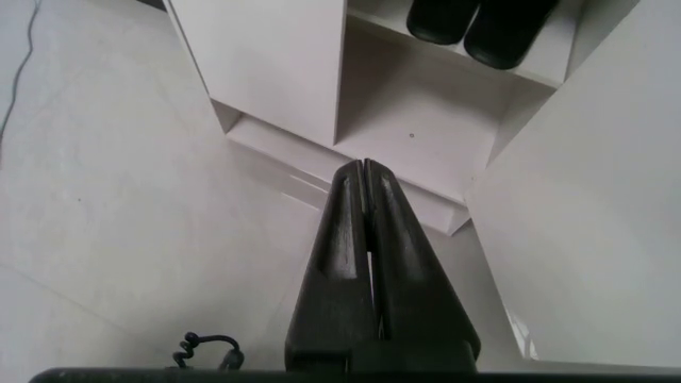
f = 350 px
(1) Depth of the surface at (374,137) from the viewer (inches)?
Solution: I'd estimate 26.8 in.
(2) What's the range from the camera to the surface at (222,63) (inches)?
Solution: 24.6 in, roughly.
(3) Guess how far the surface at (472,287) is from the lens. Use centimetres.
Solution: Maybe 71.0 cm.
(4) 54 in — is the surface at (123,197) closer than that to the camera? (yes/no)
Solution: yes
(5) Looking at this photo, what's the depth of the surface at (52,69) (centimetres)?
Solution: It's roughly 95.5 cm from the lens.
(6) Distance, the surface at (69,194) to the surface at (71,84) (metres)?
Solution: 0.344 m or so.
